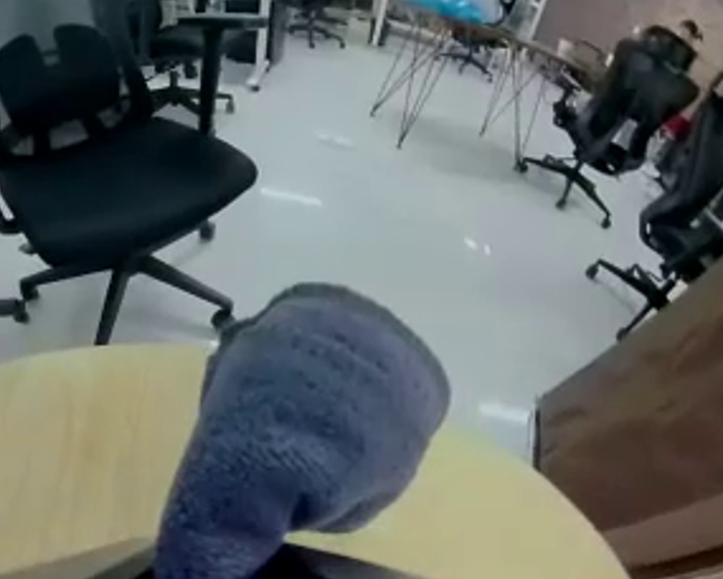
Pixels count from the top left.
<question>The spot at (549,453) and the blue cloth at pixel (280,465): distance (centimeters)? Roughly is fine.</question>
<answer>About 95 centimeters apart.</answer>
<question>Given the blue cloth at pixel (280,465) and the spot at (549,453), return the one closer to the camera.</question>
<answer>The blue cloth at pixel (280,465) is closer.</answer>
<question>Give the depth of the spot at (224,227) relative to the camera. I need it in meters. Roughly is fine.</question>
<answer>I'd estimate 1.33 meters.</answer>
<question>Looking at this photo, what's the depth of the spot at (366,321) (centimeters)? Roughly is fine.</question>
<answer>Around 10 centimeters.</answer>
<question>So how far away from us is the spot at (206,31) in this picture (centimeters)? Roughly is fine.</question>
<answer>Around 73 centimeters.</answer>
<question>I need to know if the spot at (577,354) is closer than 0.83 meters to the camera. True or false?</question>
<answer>False</answer>
